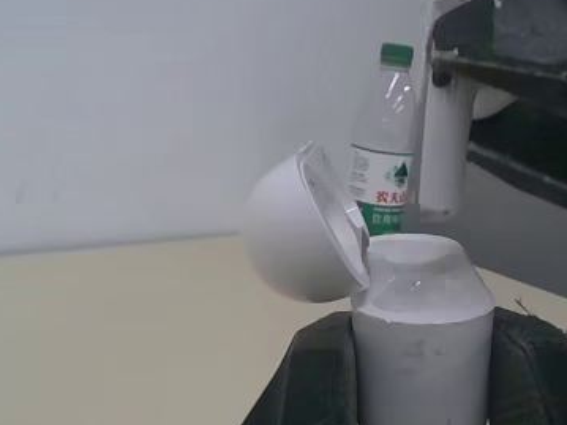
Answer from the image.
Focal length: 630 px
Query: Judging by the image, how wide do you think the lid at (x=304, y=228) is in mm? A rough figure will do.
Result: approximately 17 millimetres
